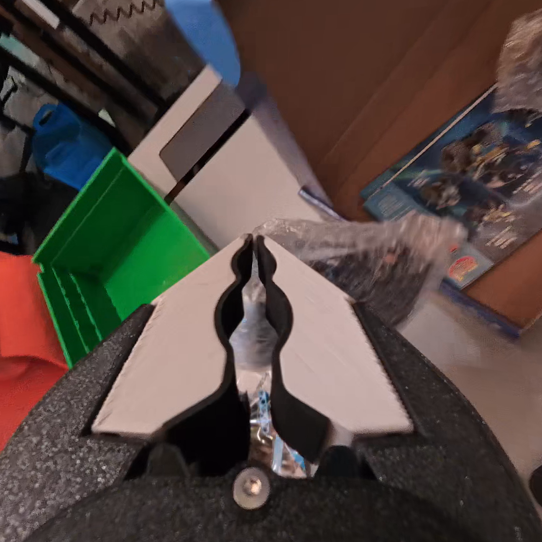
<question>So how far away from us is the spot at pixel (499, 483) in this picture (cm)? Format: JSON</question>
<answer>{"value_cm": 5.8}</answer>
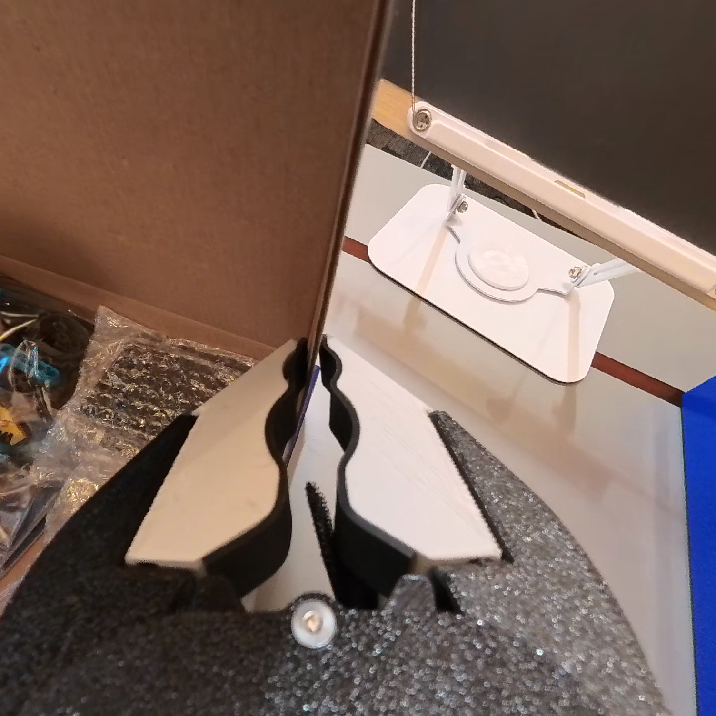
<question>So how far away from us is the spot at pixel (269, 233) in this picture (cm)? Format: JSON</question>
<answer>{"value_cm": 14.5}</answer>
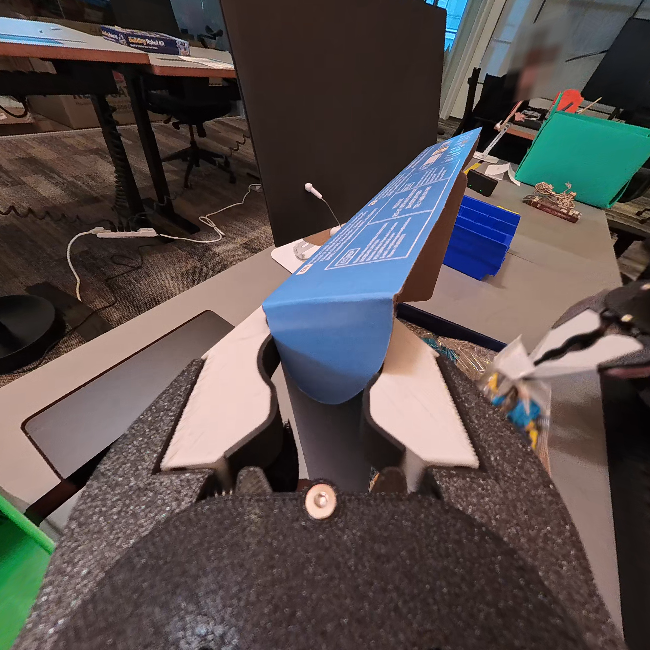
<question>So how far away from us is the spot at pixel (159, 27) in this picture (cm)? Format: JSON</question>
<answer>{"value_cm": 189.4}</answer>
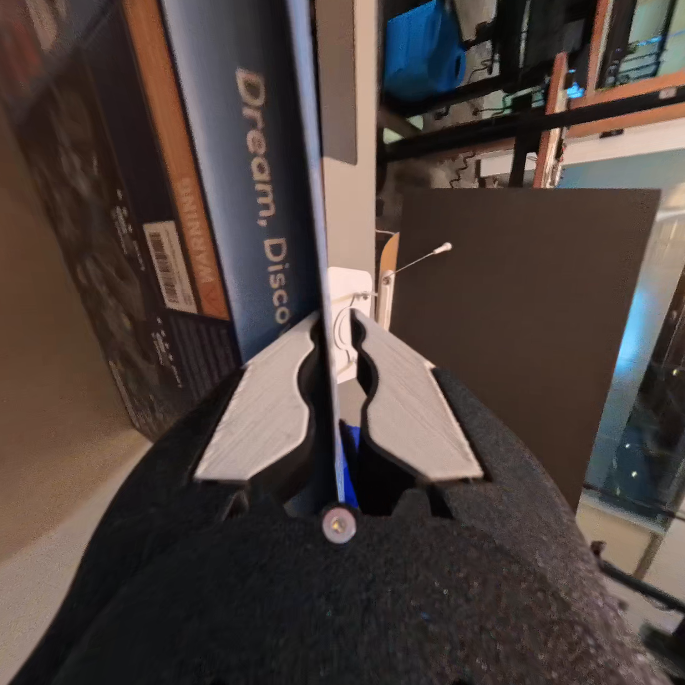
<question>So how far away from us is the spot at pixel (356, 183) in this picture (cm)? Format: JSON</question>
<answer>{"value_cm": 52.0}</answer>
